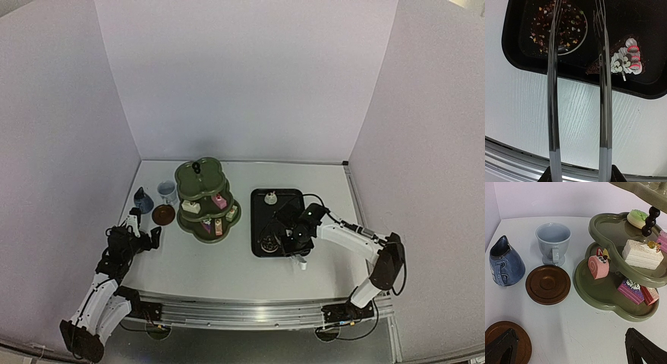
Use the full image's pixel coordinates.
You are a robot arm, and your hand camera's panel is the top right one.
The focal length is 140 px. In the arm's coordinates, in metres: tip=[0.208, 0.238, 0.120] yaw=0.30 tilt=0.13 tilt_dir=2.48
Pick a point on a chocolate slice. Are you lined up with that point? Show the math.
Chocolate slice: at (621, 60)
Going straight down, the gripper lands at: (587, 105)
Gap right in the picture ≈ 0.037 m
Gap up in the picture ≈ 0.070 m
Picture right, in the arm's axes = (cos(yaw), sin(yaw)) = (cos(0.30), sin(0.30)) = (0.955, 0.296)
Picture up, in the arm's axes = (-sin(yaw), cos(yaw)) = (-0.296, 0.955)
Move = gap right × picture right + gap up × picture up = 0.037 × (0.955, 0.296) + 0.070 × (-0.296, 0.955) = (0.015, 0.078) m
Goal = tip + move = (0.208, 0.238) + (0.015, 0.078) = (0.223, 0.316) m
Length of the move = √(0.015² + 0.078²) = 0.079 m
Lined up (within 0.02 m)? 0.079 ≥ 0.02, so no
